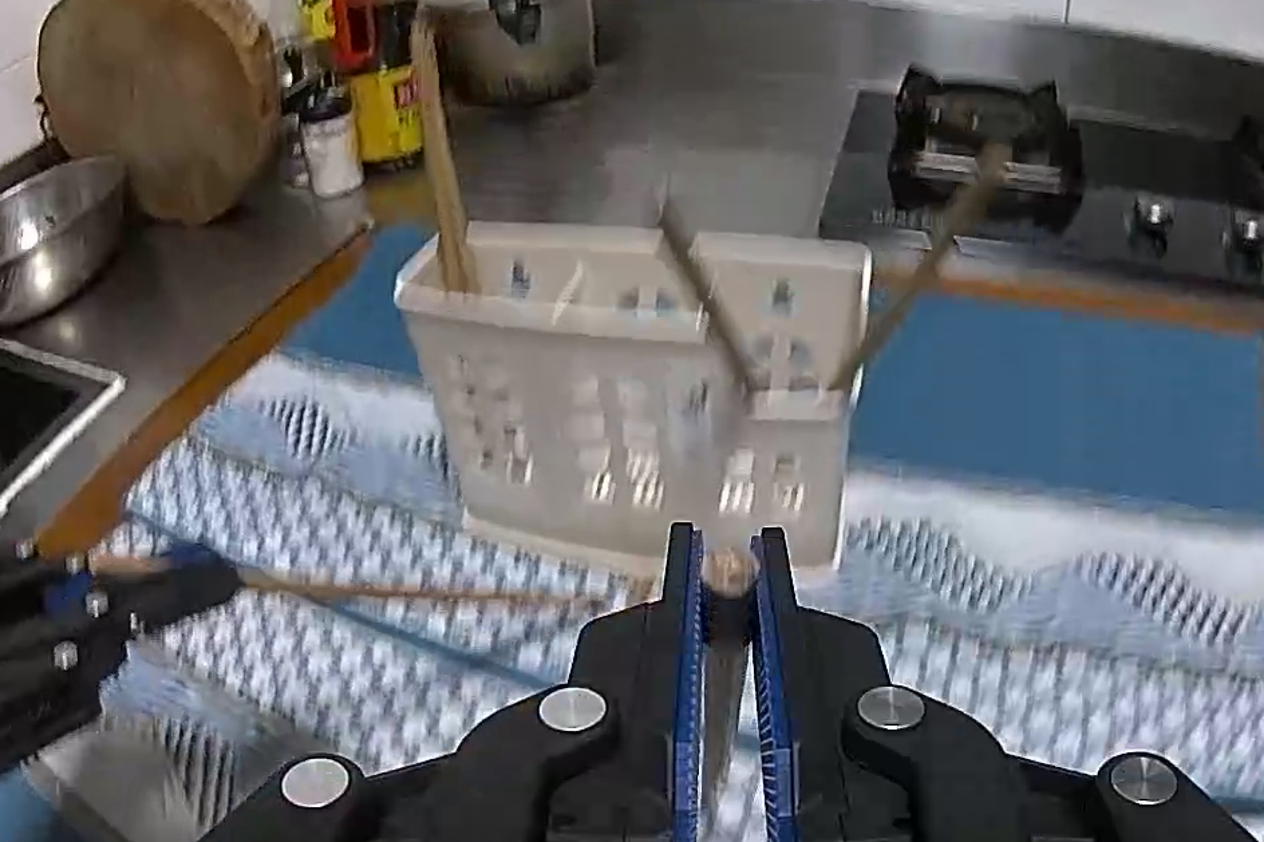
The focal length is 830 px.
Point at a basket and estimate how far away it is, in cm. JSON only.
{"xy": [595, 415], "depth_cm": 33.6}
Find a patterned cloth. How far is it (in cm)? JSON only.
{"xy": [1086, 627], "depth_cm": 34.1}
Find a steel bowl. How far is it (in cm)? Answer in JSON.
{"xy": [44, 240], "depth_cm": 60.6}
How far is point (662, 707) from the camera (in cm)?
7.9
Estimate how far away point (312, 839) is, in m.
0.055
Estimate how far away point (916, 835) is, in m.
0.061
